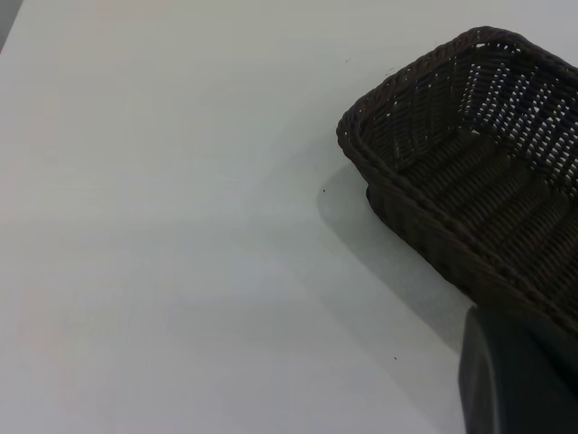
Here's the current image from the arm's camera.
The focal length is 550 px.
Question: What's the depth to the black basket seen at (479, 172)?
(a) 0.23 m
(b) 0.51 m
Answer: b

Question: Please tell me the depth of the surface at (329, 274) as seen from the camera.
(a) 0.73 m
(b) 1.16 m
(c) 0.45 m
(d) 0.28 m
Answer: c

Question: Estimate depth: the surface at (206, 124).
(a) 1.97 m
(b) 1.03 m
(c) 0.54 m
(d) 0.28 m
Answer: c

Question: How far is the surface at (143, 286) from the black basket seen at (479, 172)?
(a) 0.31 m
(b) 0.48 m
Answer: a

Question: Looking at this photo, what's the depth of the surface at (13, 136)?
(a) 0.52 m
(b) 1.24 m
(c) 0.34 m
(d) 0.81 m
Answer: a

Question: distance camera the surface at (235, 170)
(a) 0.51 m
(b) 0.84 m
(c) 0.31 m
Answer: a

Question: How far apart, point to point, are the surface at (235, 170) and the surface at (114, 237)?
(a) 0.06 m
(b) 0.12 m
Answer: b

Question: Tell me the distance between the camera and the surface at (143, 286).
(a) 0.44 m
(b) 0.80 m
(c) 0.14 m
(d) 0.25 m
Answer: a

